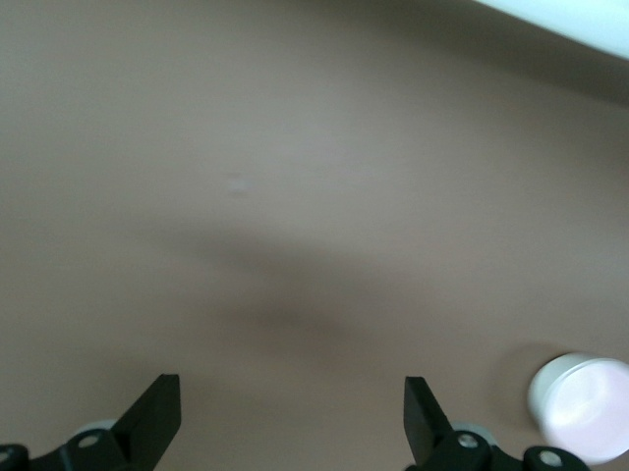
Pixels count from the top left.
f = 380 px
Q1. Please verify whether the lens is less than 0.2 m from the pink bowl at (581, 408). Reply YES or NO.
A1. NO

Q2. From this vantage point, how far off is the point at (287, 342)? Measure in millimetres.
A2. 463 mm or so.

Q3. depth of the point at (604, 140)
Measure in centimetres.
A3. Maybe 44.9 cm.

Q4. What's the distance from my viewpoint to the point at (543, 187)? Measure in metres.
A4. Approximately 0.453 m.

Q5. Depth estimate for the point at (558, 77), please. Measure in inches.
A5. The camera is 17.2 in from the point at (558, 77).

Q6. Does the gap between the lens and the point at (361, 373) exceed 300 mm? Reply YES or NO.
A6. YES

